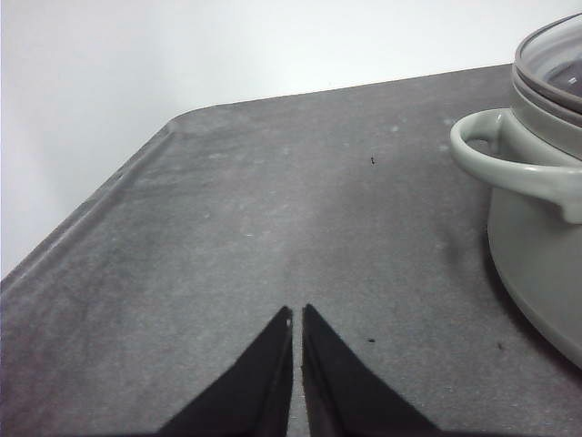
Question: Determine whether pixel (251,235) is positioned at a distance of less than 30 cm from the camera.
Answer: No

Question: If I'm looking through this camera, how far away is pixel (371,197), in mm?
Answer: 409

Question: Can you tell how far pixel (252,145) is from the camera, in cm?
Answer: 58.3

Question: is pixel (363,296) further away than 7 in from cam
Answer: Yes

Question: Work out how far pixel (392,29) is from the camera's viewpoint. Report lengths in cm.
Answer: 65.6

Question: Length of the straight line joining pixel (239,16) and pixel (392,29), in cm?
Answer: 24.6

